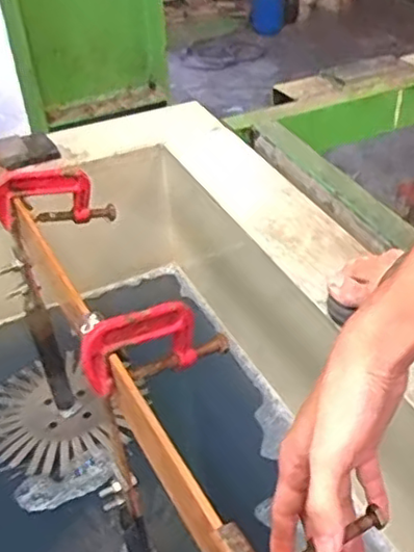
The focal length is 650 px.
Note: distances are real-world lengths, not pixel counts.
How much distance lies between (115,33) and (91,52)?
66 mm

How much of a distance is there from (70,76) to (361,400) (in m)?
1.054

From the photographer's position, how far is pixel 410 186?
2733mm

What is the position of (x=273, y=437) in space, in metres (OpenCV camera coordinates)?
(0.085, 0.206, 0.814)

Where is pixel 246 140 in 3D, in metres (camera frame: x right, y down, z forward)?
(0.062, -0.203, 1.003)

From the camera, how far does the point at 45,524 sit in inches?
29.69

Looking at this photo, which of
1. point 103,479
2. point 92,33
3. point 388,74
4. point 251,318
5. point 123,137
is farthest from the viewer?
point 92,33

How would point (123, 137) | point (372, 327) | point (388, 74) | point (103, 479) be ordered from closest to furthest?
point (372, 327) → point (103, 479) → point (123, 137) → point (388, 74)

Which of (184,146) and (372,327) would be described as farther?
(184,146)

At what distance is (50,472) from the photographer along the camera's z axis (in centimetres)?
80.6

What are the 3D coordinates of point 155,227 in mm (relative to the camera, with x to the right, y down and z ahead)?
(-77, -75, 1051)

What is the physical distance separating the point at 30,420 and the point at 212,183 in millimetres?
400

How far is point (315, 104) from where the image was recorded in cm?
106.0

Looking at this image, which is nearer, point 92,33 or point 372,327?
point 372,327

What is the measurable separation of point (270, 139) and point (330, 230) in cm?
24.0

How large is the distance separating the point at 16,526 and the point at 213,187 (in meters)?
0.493

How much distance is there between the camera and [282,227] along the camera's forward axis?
794 mm

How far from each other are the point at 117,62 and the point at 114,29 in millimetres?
59

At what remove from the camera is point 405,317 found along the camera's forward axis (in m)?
0.362

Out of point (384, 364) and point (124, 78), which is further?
point (124, 78)

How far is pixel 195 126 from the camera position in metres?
0.998

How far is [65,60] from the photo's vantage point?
125.1 cm

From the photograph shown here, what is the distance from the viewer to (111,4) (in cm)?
128.5
